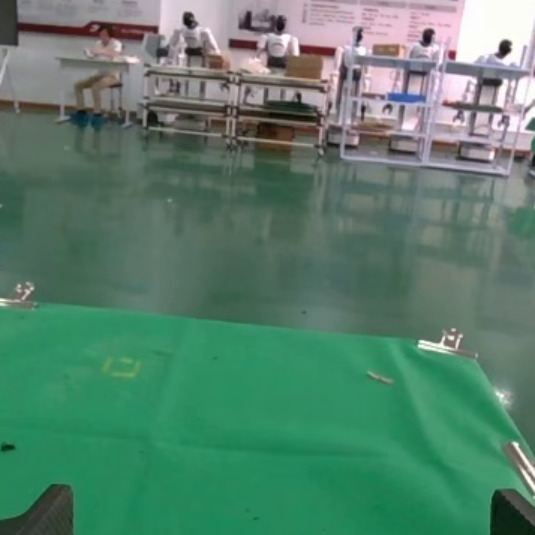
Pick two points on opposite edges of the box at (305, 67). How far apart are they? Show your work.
Real span ~ 39.8 cm
Edges: (285, 67), (322, 67)
Apparent span = 322 - 285 = 37 px
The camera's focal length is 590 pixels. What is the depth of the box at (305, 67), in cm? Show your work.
Distance from the camera = focal length * real span / apparent span = 590 * 39.8 / 37 = 634.6 cm
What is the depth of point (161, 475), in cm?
49.9
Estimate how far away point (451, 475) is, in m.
0.529
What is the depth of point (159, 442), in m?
0.542
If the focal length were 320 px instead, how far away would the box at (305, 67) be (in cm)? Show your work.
Distance from the camera = focal length * real span / apparent span = 320 * 39.8 / 37 = 344.2 cm
